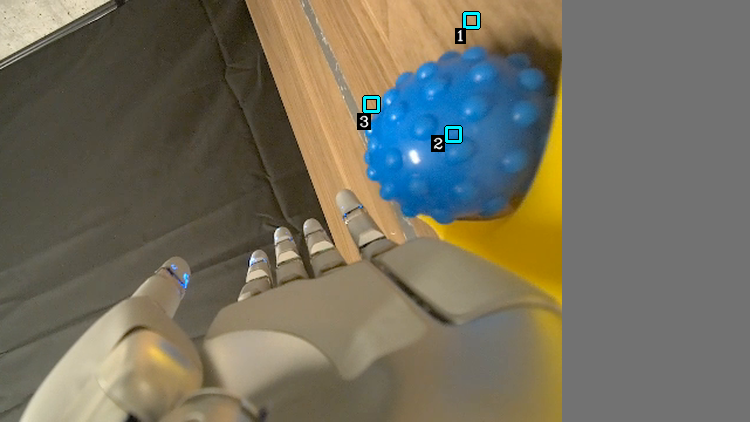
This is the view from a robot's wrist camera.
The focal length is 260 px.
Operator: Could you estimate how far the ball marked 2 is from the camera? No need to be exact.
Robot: 0.09 metres
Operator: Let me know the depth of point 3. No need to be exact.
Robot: 0.22 metres
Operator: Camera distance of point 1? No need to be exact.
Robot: 0.13 metres
